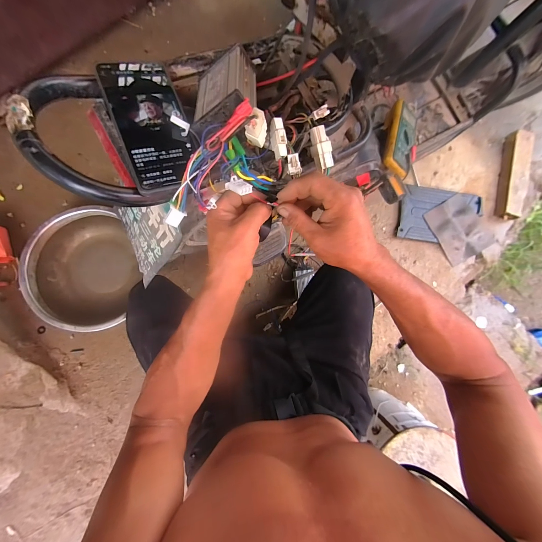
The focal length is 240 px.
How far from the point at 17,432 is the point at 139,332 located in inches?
24.76

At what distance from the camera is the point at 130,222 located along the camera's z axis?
0.525 m

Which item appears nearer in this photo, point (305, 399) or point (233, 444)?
point (233, 444)

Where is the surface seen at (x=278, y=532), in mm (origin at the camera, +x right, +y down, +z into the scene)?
(6, 202, 184)

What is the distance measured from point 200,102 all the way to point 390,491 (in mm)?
471

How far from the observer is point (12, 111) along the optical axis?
0.213 meters

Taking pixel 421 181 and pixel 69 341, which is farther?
pixel 421 181

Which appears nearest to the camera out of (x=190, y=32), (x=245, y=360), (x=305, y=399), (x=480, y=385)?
(x=480, y=385)

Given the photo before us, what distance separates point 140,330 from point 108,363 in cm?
40.4

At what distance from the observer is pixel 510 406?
0.266 meters

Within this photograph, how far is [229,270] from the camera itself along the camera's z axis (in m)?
0.277

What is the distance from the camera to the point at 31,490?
2.410 feet

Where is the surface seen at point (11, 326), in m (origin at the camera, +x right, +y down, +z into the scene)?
(-0.829, 0.179, 0.763)

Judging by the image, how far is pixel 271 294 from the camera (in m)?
0.876

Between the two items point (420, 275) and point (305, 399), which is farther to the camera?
point (420, 275)

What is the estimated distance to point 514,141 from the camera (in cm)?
102.2

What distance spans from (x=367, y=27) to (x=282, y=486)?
1.403 feet

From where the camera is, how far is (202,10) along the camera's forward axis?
98.7 cm

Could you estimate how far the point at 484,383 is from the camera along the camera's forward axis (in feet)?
0.943

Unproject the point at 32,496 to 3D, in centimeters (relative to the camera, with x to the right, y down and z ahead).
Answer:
(-73.2, 69.3, 73.4)

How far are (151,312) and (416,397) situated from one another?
1159mm

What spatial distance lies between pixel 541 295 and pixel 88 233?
2148 millimetres

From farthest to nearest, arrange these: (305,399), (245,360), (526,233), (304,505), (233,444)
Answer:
1. (526,233)
2. (245,360)
3. (305,399)
4. (233,444)
5. (304,505)
